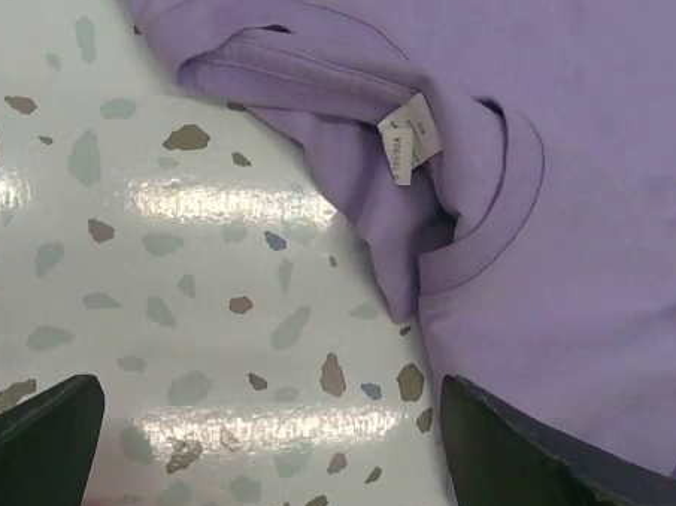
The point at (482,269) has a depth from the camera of 10 in.
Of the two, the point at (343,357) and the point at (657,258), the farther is the point at (657,258).
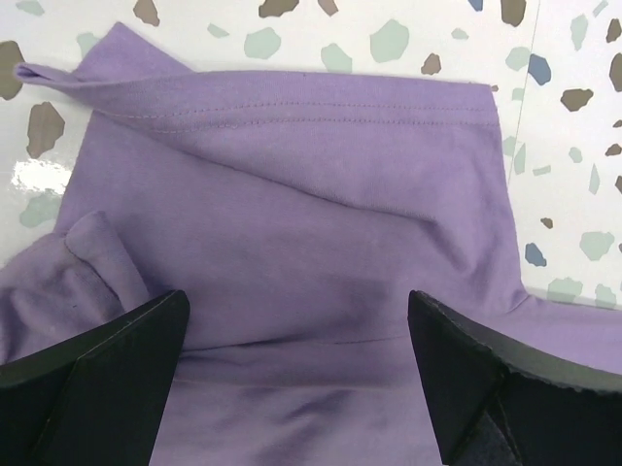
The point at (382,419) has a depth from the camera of 7 in.
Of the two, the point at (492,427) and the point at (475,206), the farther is the point at (475,206).
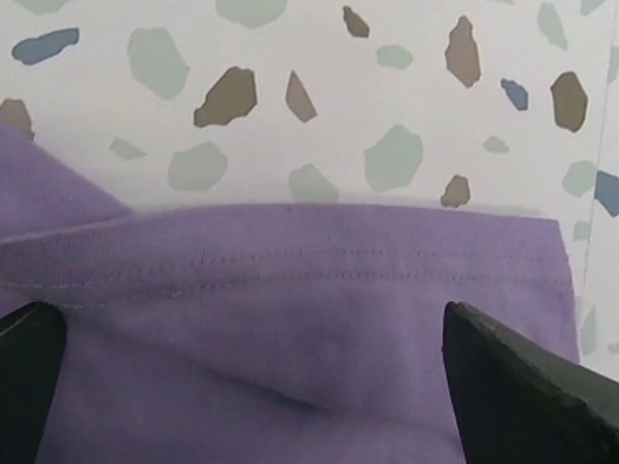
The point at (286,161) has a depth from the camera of 7 in.
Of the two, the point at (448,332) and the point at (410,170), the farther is the point at (410,170).
